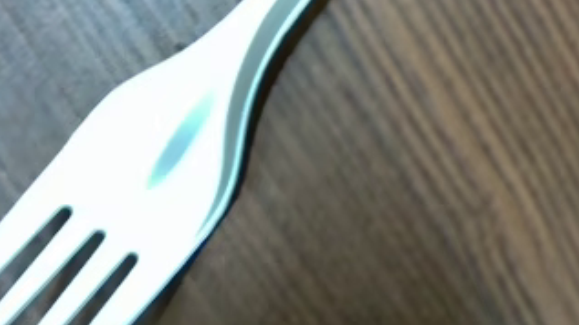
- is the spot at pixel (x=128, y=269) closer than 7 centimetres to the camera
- no
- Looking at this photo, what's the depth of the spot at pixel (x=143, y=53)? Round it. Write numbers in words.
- ten centimetres
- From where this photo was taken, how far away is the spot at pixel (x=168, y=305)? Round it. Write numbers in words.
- ten centimetres
